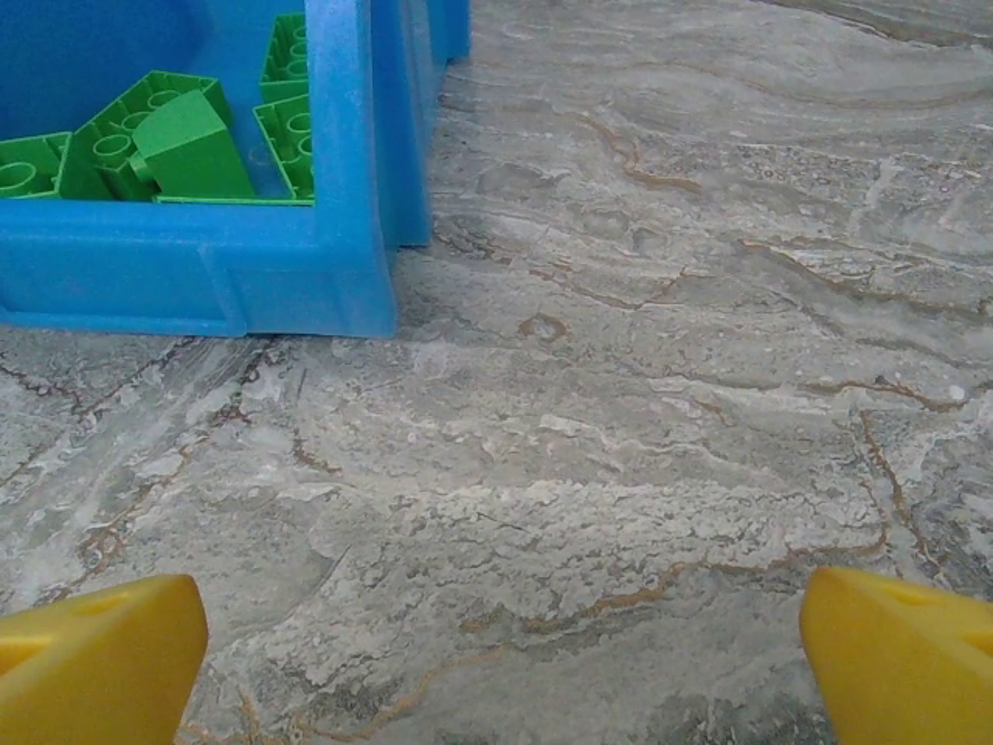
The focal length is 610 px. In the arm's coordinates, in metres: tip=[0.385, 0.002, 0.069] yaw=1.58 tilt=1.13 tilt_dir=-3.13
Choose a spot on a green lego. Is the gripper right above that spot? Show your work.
Green lego: at (47, 166)
Where the gripper would land: (508, 682)
Offset right in the picture ≈ -0.136 m
Offset up in the picture ≈ 0.132 m
Picture right, in the arm's axes = (cos(yaw), sin(yaw)) = (cos(1.58), sin(1.58)) = (-0.009, 1.000)
Picture up, in the arm's axes = (-sin(yaw), cos(yaw)) = (-1.000, -0.009)
Move = offset right × picture right + offset up × picture up = -0.136 × (-0.009, 1.000) + 0.132 × (-1.000, -0.009) = (-0.131, -0.137) m
Target = tip + move = (0.385, 0.002) + (-0.131, -0.137) = (0.254, -0.135) m
Length of the move = √((-0.131)² + (-0.137)²) = 0.190 m
Lined up (within 0.02 m)? 0.190 ≥ 0.02, so no
